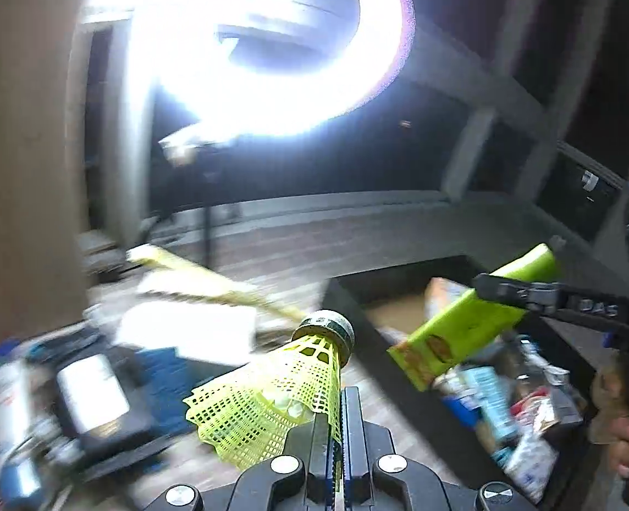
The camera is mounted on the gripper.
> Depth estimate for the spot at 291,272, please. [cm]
48.0 cm or so.
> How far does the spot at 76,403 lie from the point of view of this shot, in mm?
Its depth is about 201 mm.
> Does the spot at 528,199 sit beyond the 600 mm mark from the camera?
yes
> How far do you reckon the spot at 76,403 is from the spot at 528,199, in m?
Looks like 1.756 m.
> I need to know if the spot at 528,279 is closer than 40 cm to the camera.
yes
